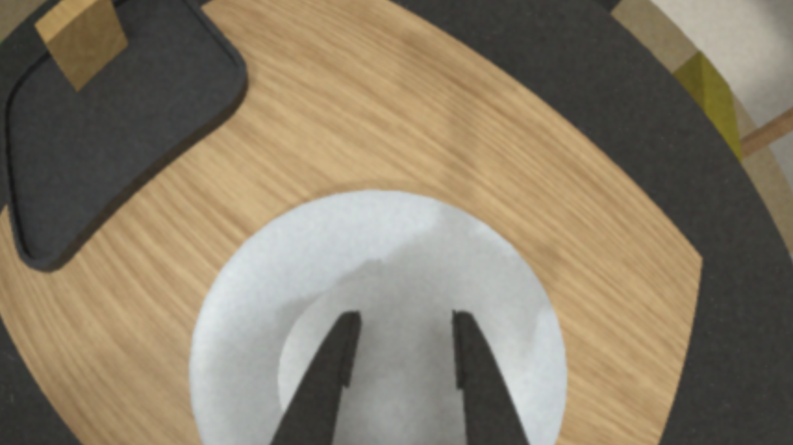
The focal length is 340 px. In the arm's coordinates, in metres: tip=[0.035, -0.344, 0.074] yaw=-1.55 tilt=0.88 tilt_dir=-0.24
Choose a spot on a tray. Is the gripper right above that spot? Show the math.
Tray: at (113, 121)
Going straight down, the gripper lands at: (389, 322)
Offset right in the picture ~ -0.187 m
Offset up in the picture ~ 0.104 m
Picture right, in the arm's axes = (cos(yaw), sin(yaw)) = (cos(-1.55), sin(-1.55)) = (0.021, -1.000)
Picture up, in the arm's axes = (-sin(yaw), cos(yaw)) = (1.000, 0.021)
Move = offset right * picture right + offset up * picture up = -0.187 * (0.021, -1.000) + 0.104 * (1.000, 0.021) = (0.100, 0.189) m
New position = tip + move = (0.035, -0.344) + (0.100, 0.189) = (0.135, -0.155) m
Distance to move = sqrt(0.100**2 + 0.189**2) = 0.214 m
Lined up (within 0.02 m)? 0.214 >= 0.02, so no
